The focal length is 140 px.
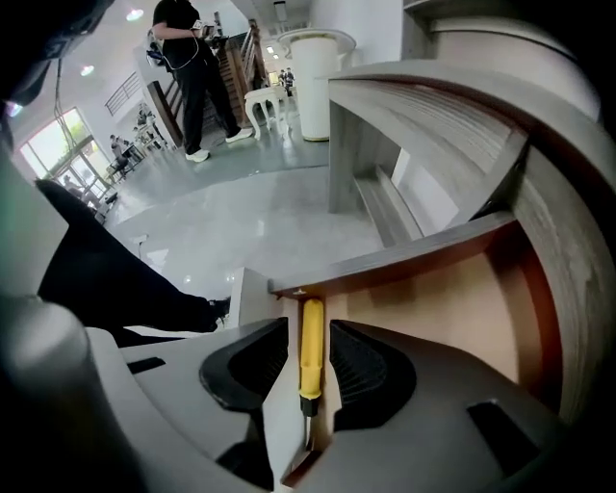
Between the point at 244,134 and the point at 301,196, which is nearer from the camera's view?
the point at 301,196

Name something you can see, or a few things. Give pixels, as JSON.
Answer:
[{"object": "white pillar", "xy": [317, 68]}, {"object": "person", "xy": [197, 68]}, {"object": "open wooden drawer", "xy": [438, 309]}, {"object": "curved wooden desktop", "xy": [442, 105]}, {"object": "screwdriver", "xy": [311, 351]}]

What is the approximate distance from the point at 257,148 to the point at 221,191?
18.65 inches

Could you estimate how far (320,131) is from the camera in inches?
33.86

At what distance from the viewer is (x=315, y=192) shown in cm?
89.1

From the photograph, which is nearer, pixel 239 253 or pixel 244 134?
pixel 239 253

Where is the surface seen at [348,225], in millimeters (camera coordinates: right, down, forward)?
(258, -148, 920)

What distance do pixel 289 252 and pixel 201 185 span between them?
79.2cm

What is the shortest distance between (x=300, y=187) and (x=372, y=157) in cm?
44.8

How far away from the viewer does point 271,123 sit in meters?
1.313

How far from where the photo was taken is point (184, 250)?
0.879 meters

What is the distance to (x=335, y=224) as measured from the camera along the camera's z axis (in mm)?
929

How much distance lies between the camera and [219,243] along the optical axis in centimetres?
89.8

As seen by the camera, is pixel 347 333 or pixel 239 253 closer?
pixel 347 333

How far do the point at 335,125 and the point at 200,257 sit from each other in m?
1.094

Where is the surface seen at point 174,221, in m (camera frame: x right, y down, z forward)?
(-1.067, -0.211, 0.895)

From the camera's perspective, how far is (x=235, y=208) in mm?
930

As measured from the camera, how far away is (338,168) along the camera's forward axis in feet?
2.248
